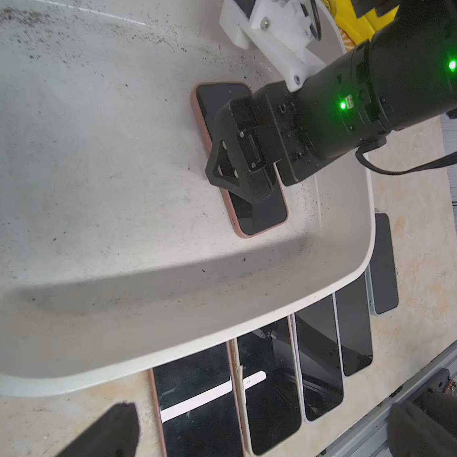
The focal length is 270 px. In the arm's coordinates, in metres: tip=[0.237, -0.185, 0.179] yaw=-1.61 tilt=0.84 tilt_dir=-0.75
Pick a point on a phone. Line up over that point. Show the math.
Phone: pixel (256, 214)
Going straight down, the gripper lands at: (168, 357)
Offset right in the image ≈ 0.109 m
Offset up in the image ≈ 0.113 m
Image right, in the arm's axes = (cos(yaw), sin(yaw)) = (cos(-1.61), sin(-1.61)) = (-0.039, -0.999)
Image up, in the arm's axes = (-sin(yaw), cos(yaw)) = (0.999, -0.039)
Move = offset right × image right + offset up × image up = 0.109 × (-0.039, -0.999) + 0.113 × (0.999, -0.039) = (0.109, -0.113) m
Target = tip + move = (0.237, -0.185) + (0.109, -0.113) = (0.346, -0.298) m
Distance to move = √(0.109² + (-0.113)²) = 0.157 m
Lined up before moving (within 0.02 m)? 0.157 ≥ 0.02, so no
